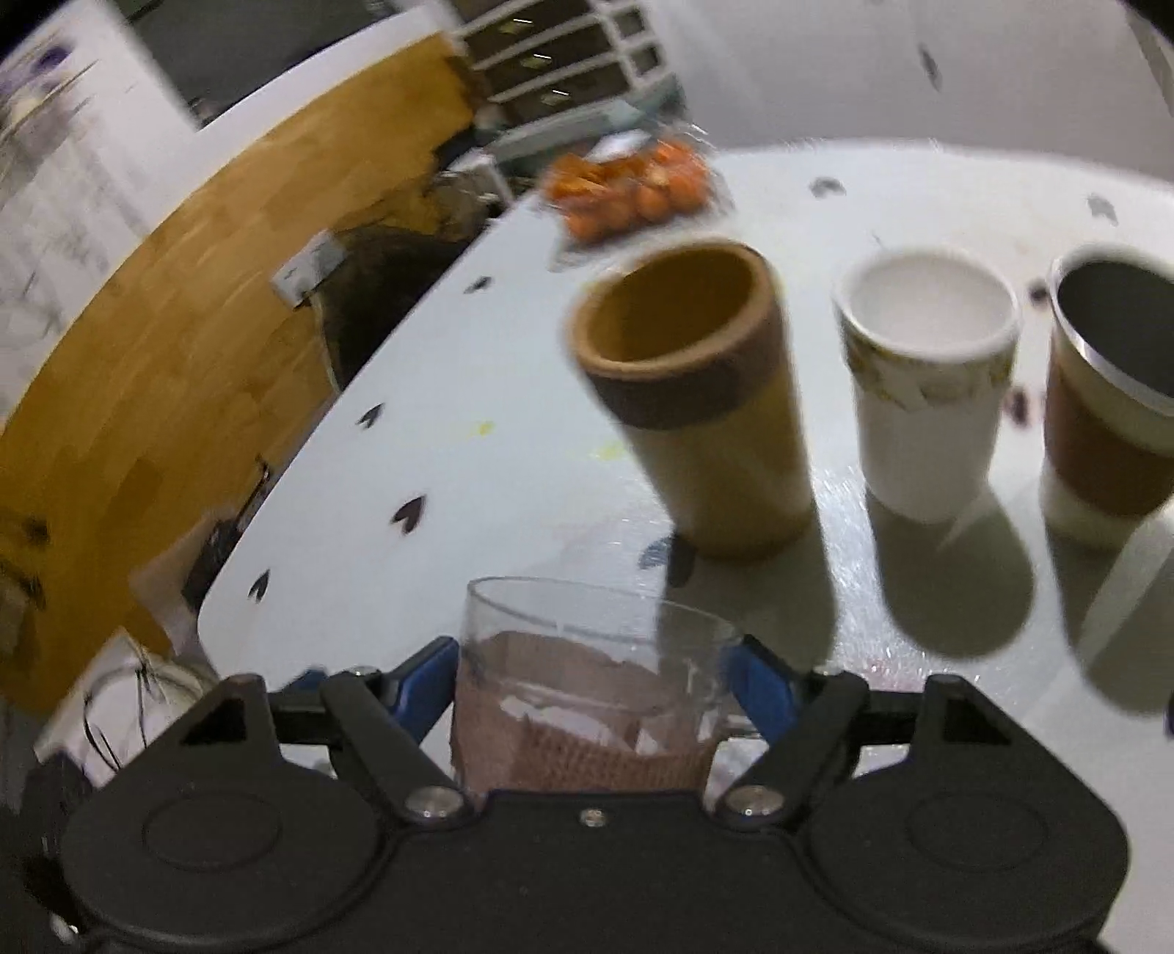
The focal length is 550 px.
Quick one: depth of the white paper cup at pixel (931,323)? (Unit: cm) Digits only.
14.5
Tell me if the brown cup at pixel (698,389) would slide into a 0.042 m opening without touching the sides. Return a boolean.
False
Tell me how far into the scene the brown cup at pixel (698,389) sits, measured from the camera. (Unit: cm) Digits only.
15.3
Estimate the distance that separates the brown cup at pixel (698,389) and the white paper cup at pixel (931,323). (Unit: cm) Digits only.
8.2
